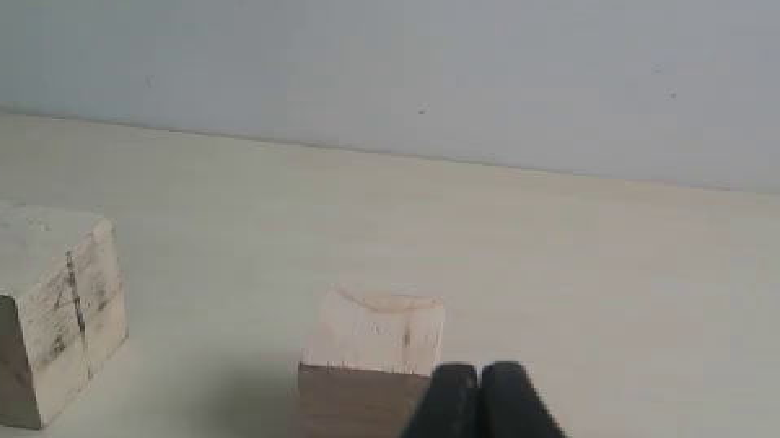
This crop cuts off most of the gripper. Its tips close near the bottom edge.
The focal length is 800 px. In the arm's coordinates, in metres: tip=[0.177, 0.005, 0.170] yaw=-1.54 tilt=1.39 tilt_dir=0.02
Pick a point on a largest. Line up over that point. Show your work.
Largest: at (30, 310)
Spot straight below the gripper: below the image
Error right in the image: about -0.186 m
Error up in the image: about 0.207 m
Image right, in the arm's axes = (cos(yaw), sin(yaw)) = (cos(-1.54), sin(-1.54)) = (0.031, -1.000)
Image up, in the arm's axes = (-sin(yaw), cos(yaw)) = (1.000, 0.031)
Move = error right * image right + error up * image up = -0.186 * (0.031, -1.000) + 0.207 * (1.000, 0.031) = (0.201, 0.192) m
Target = tip + move = (0.177, 0.005) + (0.201, 0.192) = (0.378, 0.197) m
Length of the move = sqrt(0.201^2 + 0.192^2) = 0.278 m
Lined up before moving (within 0.02 m)? 0.278 >= 0.02, so no
